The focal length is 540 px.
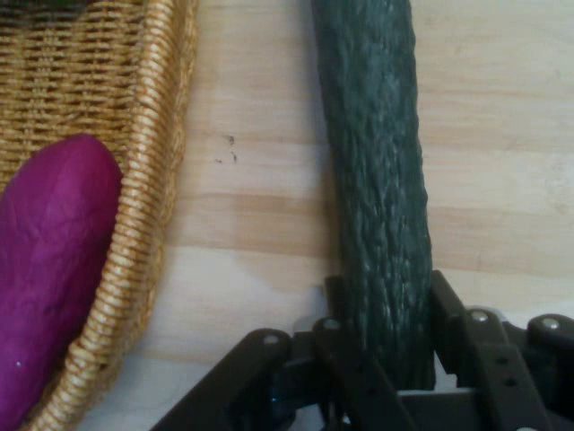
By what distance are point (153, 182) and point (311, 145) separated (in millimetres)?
76

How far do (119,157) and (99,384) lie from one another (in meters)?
0.10

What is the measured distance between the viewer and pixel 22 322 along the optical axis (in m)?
0.18

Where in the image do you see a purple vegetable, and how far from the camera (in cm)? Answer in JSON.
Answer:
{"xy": [54, 260], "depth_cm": 18.6}

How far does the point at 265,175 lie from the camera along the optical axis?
23.0 centimetres

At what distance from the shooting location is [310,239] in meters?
0.22

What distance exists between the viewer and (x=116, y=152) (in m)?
0.24

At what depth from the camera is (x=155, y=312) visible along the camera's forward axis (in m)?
0.23

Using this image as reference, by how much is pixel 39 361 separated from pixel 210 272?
72mm

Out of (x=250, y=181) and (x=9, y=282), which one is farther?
(x=250, y=181)

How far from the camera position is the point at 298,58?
23.5 cm

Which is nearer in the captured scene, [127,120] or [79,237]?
[79,237]

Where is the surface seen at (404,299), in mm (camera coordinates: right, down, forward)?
(35, 26, 165)

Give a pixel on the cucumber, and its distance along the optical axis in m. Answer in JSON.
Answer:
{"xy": [376, 179], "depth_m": 0.170}

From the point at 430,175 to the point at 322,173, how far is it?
0.143ft

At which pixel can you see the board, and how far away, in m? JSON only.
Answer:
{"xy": [251, 225], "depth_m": 0.227}

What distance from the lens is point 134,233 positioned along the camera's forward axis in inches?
6.93

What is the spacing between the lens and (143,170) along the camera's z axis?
17.6 centimetres

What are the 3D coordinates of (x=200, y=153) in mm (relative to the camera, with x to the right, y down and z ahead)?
(-38, -27, 237)
